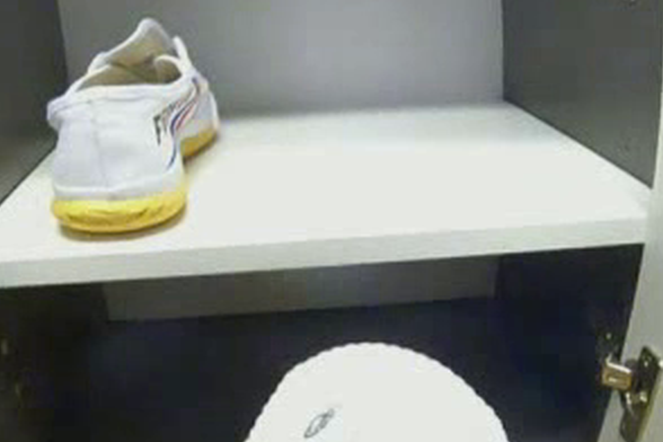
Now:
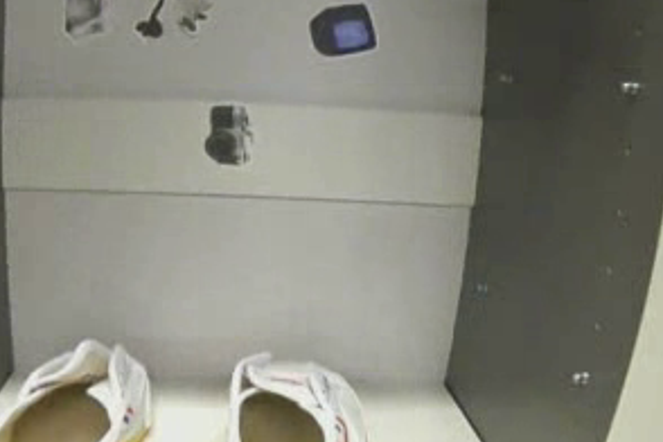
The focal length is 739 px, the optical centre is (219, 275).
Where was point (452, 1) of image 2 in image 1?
out of view
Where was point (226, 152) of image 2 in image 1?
out of view
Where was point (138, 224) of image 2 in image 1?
out of view
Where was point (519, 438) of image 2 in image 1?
[588, 98]
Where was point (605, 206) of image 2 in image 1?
out of view
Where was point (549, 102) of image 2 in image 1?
out of view
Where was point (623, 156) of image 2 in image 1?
out of view
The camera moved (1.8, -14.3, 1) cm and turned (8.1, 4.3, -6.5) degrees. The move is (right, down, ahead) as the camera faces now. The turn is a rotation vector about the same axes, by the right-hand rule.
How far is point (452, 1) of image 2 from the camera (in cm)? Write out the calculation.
In image 1: out of view, so can't triangulate
Depth: about 47.2 cm
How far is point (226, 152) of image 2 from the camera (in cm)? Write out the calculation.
In image 1: out of view, so can't triangulate
Depth: about 50.3 cm
